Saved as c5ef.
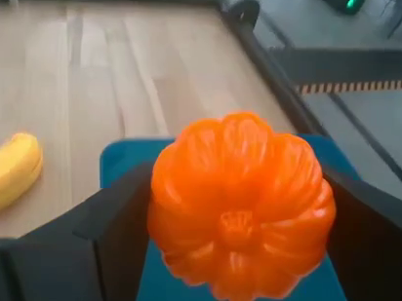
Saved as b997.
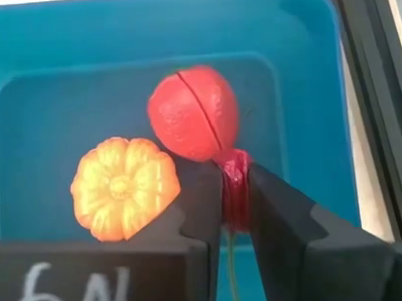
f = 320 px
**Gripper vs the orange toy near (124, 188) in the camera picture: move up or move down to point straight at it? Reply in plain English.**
Down in the wrist-cam view.

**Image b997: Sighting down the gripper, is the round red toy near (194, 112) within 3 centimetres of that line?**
Yes

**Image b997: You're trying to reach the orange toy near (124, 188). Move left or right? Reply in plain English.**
left

